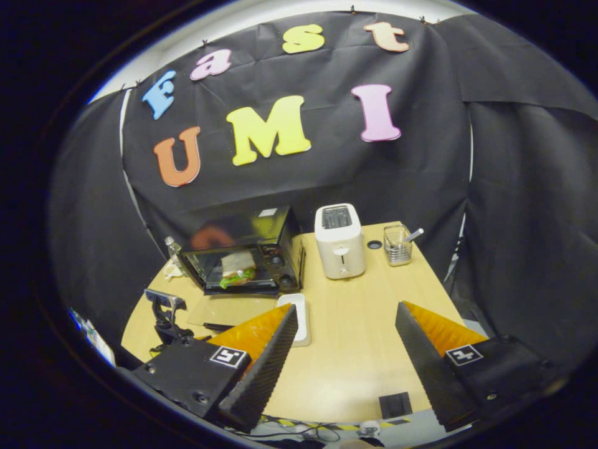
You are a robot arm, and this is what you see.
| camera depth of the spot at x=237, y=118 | 0.768 m |
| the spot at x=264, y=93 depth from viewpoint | 0.706 m |
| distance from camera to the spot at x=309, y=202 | 0.898 m |
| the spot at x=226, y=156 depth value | 0.859 m |
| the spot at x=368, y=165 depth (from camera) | 0.785 m |
